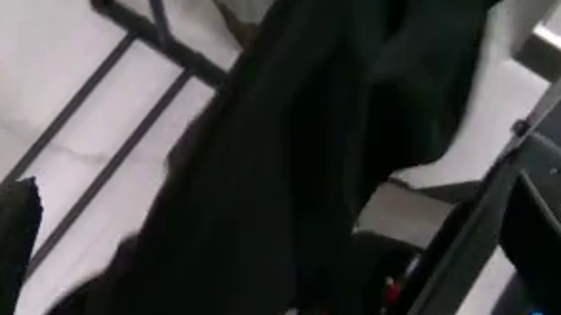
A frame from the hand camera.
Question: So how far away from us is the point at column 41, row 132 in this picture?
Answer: It's roughly 1149 mm from the lens.

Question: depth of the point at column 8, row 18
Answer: I'd say 1238 mm.

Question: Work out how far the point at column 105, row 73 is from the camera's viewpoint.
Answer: 1194 mm, roughly.

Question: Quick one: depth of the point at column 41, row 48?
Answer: Close to 1215 mm.

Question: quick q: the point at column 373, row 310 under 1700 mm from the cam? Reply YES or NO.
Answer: YES

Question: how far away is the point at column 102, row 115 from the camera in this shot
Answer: It's about 1164 mm away.

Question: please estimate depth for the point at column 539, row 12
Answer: Depth: 1259 mm.

